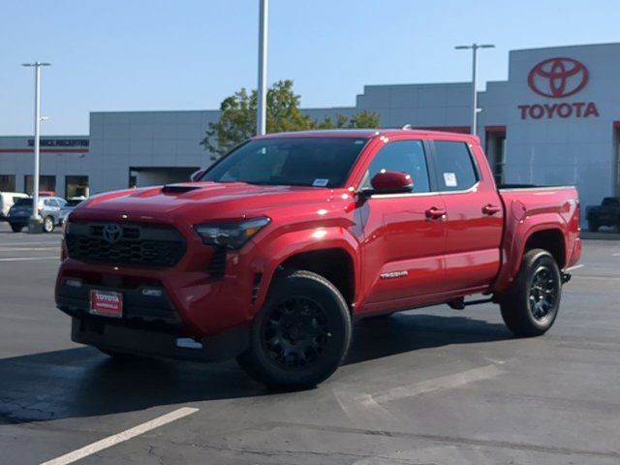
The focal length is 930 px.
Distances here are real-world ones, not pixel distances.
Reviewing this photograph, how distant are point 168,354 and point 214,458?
1445 mm

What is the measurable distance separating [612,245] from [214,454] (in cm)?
2886

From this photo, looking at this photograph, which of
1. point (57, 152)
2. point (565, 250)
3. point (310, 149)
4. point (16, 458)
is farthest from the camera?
point (57, 152)

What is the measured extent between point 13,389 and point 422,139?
13.5ft

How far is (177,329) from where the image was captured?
6.40m

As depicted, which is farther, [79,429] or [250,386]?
[250,386]

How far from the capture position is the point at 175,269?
6.33 meters

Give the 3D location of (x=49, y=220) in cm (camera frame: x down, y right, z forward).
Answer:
(-53, -1134, 4047)

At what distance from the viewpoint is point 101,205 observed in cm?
689

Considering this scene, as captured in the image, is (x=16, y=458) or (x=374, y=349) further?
(x=374, y=349)

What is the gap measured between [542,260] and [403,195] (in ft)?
7.80

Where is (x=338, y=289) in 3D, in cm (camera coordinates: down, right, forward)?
(45, 23, 737)

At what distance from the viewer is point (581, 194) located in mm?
48156

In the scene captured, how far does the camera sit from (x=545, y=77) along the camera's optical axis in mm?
48781

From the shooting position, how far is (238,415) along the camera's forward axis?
6176mm

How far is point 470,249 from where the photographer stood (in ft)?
27.9

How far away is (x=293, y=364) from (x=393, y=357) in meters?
1.72

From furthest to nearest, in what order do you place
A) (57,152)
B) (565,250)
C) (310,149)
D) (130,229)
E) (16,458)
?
(57,152)
(565,250)
(310,149)
(130,229)
(16,458)

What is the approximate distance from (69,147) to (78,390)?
73.7m

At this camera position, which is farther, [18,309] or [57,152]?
[57,152]

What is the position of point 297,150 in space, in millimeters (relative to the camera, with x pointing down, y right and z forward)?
(-710, -105, 8047)

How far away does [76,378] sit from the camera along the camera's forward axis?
728 centimetres

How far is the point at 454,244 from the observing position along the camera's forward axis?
27.2 ft
